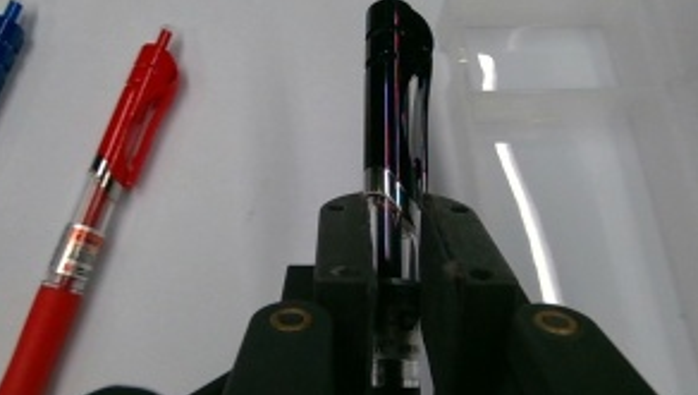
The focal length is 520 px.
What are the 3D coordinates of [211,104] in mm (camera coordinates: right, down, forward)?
(-48, -33, 182)

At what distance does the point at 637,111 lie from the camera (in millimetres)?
193

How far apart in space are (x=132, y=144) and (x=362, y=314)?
0.124m

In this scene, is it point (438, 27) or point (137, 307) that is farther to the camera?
point (438, 27)

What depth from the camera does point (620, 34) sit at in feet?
0.673

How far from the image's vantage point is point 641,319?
0.168 meters

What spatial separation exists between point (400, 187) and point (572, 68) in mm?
130

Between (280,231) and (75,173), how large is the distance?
7.1 cm

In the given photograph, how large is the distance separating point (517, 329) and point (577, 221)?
12.3 cm

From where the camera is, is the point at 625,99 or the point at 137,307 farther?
the point at 625,99

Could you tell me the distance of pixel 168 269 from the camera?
0.161 meters

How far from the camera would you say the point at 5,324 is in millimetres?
152

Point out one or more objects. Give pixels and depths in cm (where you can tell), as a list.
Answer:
- red pen (92, 226): 15.6 cm
- clear plastic case (603, 106)
- black pen (398, 92): 11.0 cm

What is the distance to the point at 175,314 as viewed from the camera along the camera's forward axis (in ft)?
0.515

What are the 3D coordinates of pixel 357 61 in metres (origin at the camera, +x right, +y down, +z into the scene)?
(0.003, -0.050, 0.192)

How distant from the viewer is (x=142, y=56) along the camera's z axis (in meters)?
0.176

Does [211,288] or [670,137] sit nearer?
[211,288]

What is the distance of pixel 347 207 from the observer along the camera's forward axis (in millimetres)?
101
